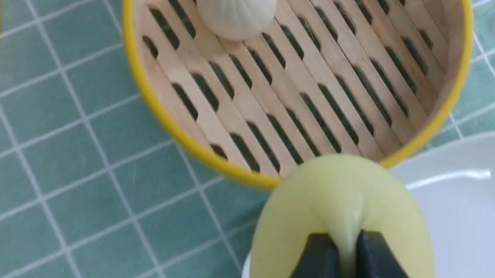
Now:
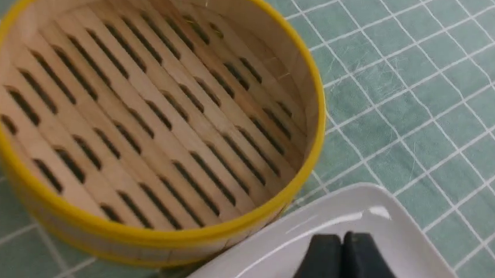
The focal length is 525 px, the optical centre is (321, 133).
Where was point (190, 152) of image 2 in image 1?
[318, 84]
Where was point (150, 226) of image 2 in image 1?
[274, 159]
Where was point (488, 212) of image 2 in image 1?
out of view
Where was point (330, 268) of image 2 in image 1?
on the gripper
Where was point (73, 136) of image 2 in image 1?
[209, 61]
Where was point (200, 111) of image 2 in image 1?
[334, 38]
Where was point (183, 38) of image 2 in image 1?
out of view
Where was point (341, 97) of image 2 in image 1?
out of view
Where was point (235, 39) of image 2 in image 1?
out of view
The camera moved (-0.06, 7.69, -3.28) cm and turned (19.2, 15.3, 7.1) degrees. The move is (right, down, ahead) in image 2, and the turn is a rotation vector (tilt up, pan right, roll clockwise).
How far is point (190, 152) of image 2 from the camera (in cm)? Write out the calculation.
Match in image 1: (318, 84)
Lens distortion: small
Without the rotation = (318, 84) rotated by (-19.2, -15.3, -7.1) degrees = (176, 275)
Shift in y = 275 - 152 = 123 px
Pixels from centre = 275 - 133 = 142 px
Depth = (focal length * move down - pixels from centre * move ahead) / shift = (525 * 7.69 - 142 * (-3.28)) / 123 = (4037.25 - (-465.76)) / 123 = 4503.01 / 123 = 36.6 cm
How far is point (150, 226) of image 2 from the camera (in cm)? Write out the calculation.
Match in image 1: (274, 159)
Lens distortion: small
Without the rotation = (274, 159) rotated by (-19.2, -15.3, -7.1) degrees = (131, 371)
Shift in y = 371 - 226 = 145 px
Pixels from centre = 371 - 133 = 238 px
Depth = (focal length * move down - pixels from centre * move ahead) / shift = (525 * 7.69 - 238 * (-3.28)) / 145 = (4037.25 - (-780.64)) / 145 = 4817.89 / 145 = 33.2 cm
